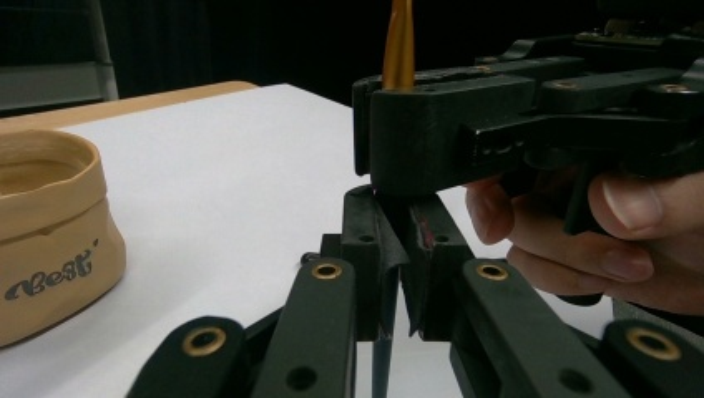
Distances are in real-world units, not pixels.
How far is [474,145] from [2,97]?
1.797 meters

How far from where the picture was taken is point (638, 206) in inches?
4.03

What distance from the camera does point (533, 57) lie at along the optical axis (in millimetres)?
138

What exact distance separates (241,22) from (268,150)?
1153mm

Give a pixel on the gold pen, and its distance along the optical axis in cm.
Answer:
[399,45], 8.7 cm

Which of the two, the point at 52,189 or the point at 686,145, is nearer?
the point at 686,145

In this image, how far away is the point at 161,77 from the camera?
2.017m

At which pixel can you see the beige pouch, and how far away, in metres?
(50,241), 0.158 metres

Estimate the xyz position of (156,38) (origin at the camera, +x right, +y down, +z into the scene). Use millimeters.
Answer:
(-1043, -858, 1906)

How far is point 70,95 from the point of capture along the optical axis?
1449mm

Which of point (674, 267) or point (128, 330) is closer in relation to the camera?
point (674, 267)

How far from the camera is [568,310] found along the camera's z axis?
25.4cm

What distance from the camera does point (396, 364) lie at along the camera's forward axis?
0.639ft

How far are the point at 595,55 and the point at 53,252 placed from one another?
0.236 m

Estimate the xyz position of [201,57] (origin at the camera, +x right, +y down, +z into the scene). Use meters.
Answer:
(-0.918, -0.869, 2.181)

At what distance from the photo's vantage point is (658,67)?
4.59 inches

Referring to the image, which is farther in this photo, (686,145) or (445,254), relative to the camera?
(686,145)

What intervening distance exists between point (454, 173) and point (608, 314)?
0.252 metres

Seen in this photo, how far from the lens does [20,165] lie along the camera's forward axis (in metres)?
0.187
